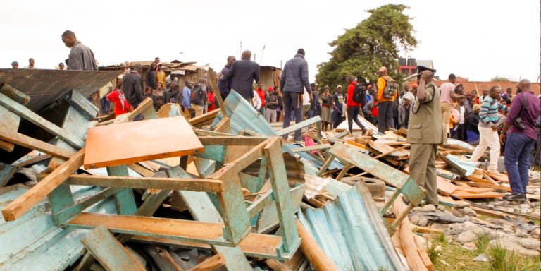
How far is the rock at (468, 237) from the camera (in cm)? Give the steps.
Endpoints: (456, 240), (476, 235)
Actual span ≈ 25.6 cm
Span in the image = sqrt((476 - 456)^2 + (240 - 235)^2) = 21 px
Focal length ≈ 410 px
Depth = focal length * actual span / span in the image = 410 * 25.6 / 21 = 499.8 cm
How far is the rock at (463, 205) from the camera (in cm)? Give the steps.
Endpoints: (455, 204), (470, 204)
Actual span ≈ 25.1 cm
Span in the image = 470 - 455 = 15 px
Depth = focal length * actual span / span in the image = 410 * 25.1 / 15 = 686.1 cm
